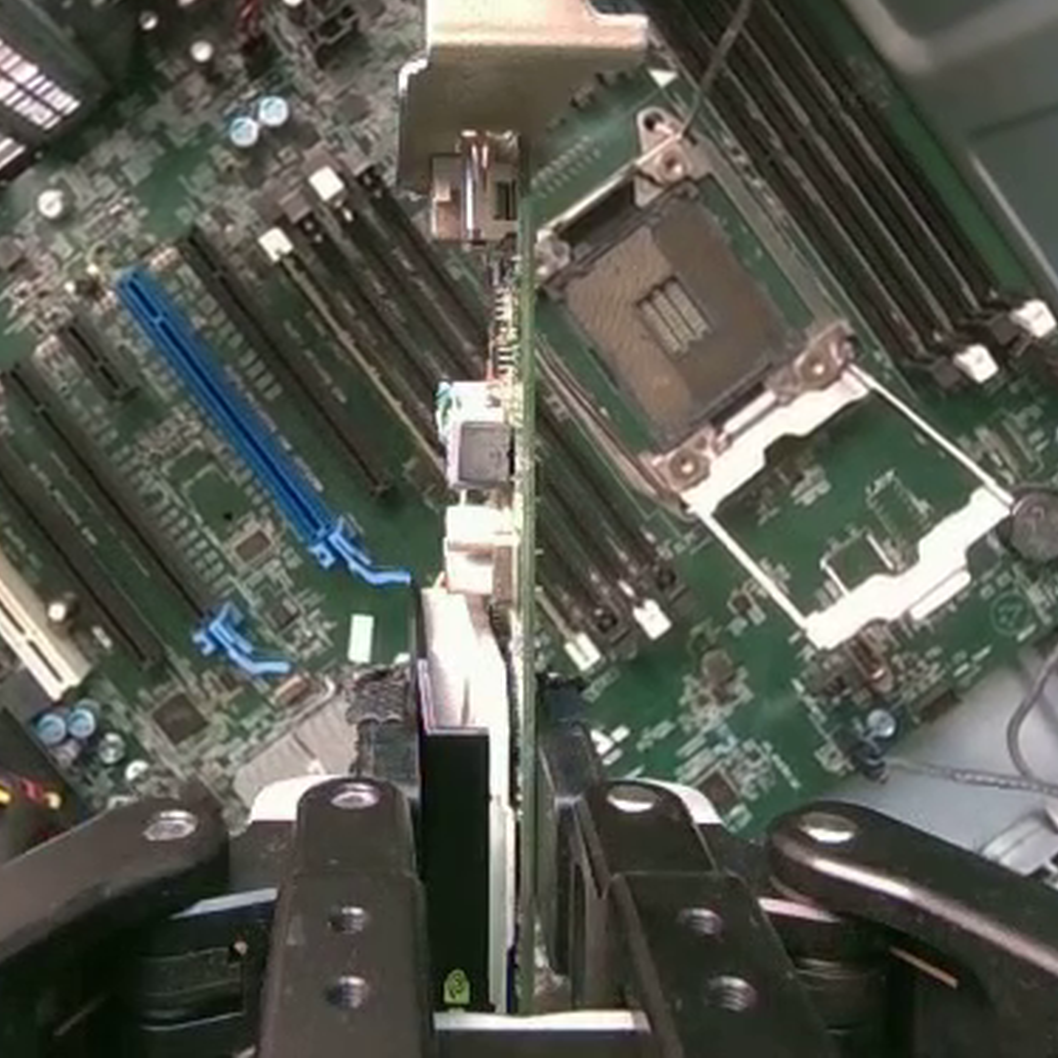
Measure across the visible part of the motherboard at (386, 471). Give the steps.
True size ≈ 30.5 cm
Edge pixels: (43, 744), (883, 78)
Size in pixels = √((883 − 43)² + (744 − 78)²) = 1072 px
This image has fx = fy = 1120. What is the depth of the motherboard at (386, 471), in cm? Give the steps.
Distance = focal length × true size / size in pixels = 1120 × 30.5 / 1072 = 31.9 cm
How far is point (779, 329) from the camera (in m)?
0.319
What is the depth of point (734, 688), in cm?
32.6
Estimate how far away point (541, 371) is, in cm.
31.8
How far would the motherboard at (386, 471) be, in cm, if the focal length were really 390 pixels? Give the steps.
Distance = focal length × true size / size in pixels = 390 × 30.5 / 1072 = 11.1 cm
